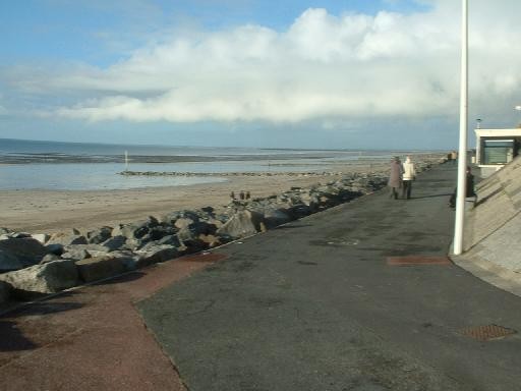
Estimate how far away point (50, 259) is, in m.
9.984
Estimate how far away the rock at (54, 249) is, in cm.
1093.8
